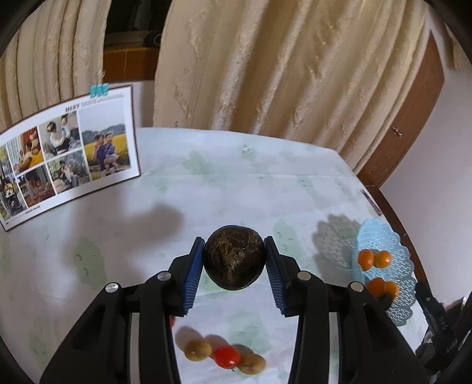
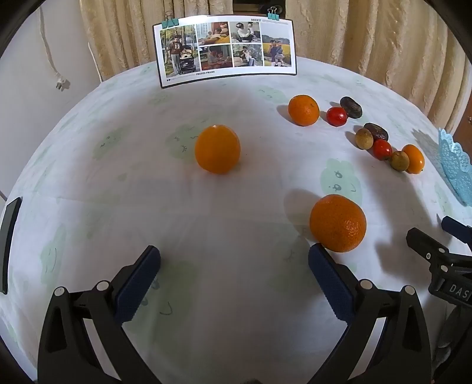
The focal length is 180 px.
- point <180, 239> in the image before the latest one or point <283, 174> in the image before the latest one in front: Point <180, 239> in the image before the latest one
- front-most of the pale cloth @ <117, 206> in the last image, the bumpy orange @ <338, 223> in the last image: The bumpy orange
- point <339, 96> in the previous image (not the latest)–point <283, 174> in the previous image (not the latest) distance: 562 mm
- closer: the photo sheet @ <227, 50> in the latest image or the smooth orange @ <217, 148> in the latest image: The smooth orange
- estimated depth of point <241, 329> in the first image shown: 161 mm
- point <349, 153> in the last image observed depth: 172 mm
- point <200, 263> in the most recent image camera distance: 110 mm
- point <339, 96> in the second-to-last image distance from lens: 598 mm
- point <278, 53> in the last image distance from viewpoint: 293 mm
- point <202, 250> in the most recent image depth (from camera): 115 mm
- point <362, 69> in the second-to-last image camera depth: 471 mm
